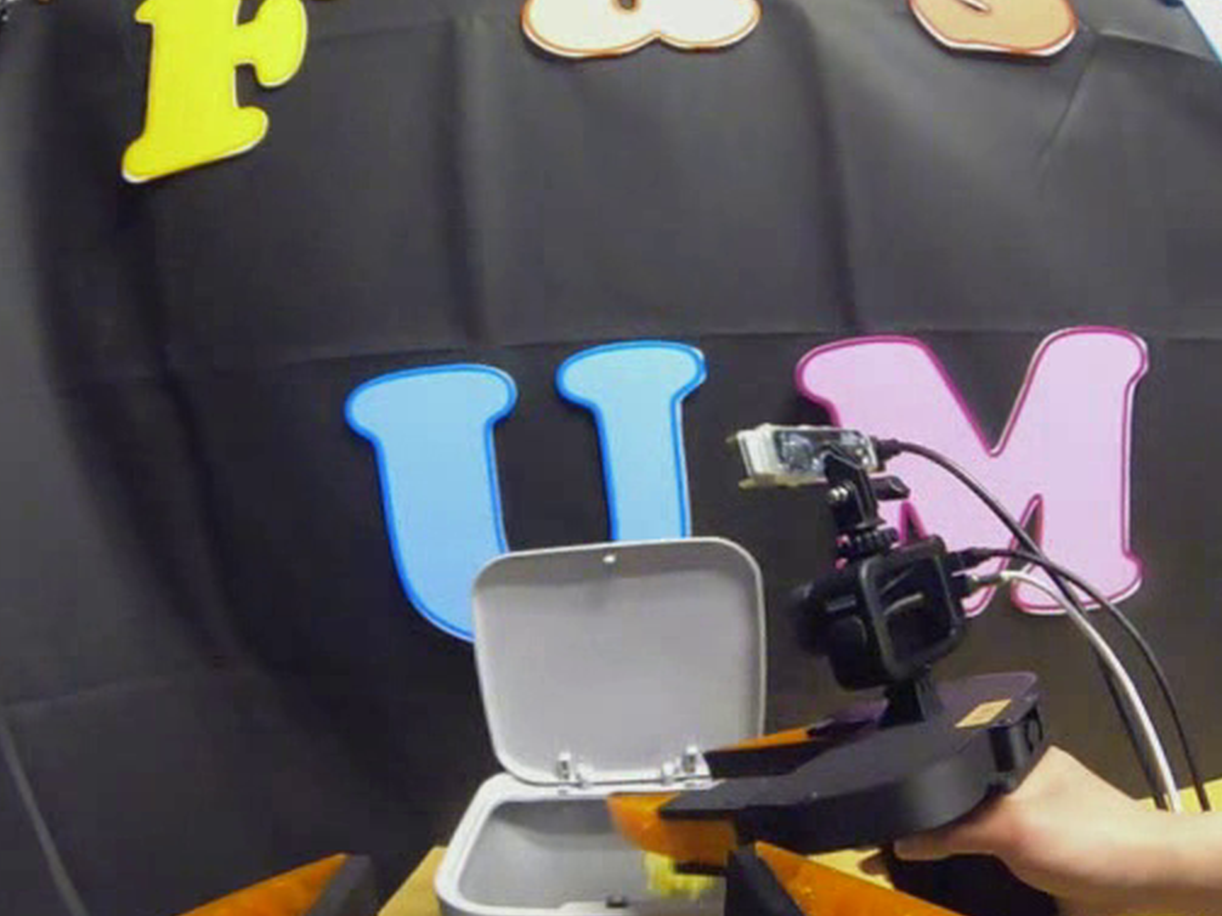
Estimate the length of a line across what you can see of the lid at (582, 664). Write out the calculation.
Physical span ~ 20.1 cm
Opposite edges: (478, 671), (764, 652)
Span in the image = sqrt((764 - 478)**2 + (671 - 652)**2) = 287 px
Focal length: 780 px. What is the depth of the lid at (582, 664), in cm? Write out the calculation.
Depth = focal length * physical span / span in the image = 780 * 20.1 / 287 = 54.6 cm
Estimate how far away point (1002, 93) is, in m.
0.578
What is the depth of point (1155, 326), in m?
0.574
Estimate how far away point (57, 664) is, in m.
0.715
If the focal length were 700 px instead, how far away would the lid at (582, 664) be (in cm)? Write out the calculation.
Depth = focal length * physical span / span in the image = 700 * 20.1 / 287 = 49.0 cm
